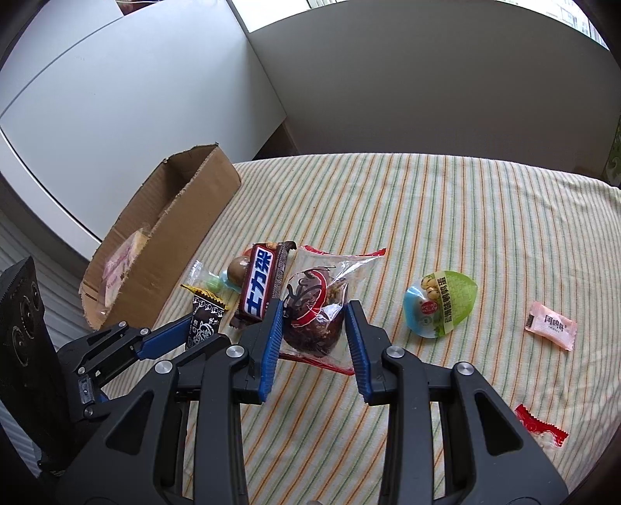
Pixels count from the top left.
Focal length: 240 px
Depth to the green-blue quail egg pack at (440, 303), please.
4.7 in
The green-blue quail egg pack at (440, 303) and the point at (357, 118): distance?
24.9 in
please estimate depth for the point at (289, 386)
5.5 in
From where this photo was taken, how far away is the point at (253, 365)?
2.8 in
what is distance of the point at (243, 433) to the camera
4.9 in
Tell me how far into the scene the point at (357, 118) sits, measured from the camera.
24.0 in
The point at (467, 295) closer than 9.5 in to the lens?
yes
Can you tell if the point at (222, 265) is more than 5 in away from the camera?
yes
